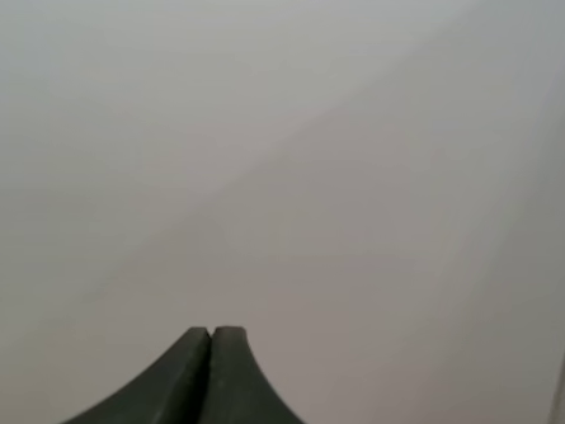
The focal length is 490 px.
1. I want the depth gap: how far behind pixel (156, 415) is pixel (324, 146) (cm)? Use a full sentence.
Pixel (324, 146) is more remote from the camera than pixel (156, 415) by 36.8 cm.
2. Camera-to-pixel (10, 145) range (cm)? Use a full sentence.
Seen from the camera, pixel (10, 145) lies at a depth of 39.2 cm.
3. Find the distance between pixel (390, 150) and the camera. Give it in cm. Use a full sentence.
Pixel (390, 150) sits 44.6 cm from the camera.
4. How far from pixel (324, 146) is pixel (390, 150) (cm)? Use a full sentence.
Measured in 3D, the distance from pixel (390, 150) to pixel (324, 146) is 6.1 cm.
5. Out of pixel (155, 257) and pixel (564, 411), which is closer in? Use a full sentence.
In this photo, of pixel (155, 257) and pixel (564, 411), the one closer to the camera is pixel (155, 257).
